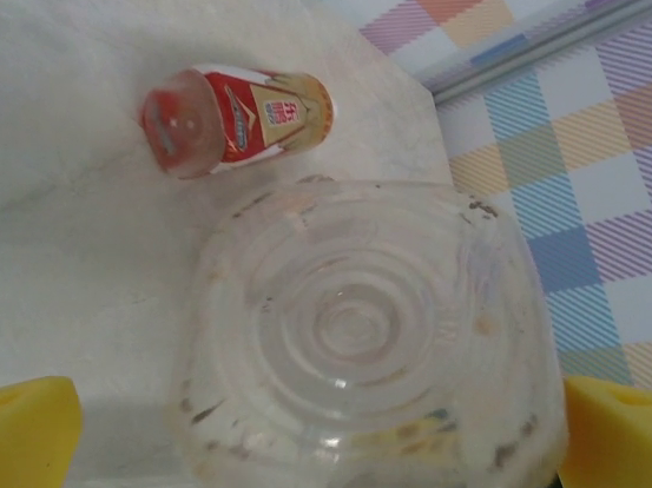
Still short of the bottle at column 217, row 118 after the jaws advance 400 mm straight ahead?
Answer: Nope.
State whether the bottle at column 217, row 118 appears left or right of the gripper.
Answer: left
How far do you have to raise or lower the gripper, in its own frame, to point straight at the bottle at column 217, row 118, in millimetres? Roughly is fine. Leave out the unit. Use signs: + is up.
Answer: +12
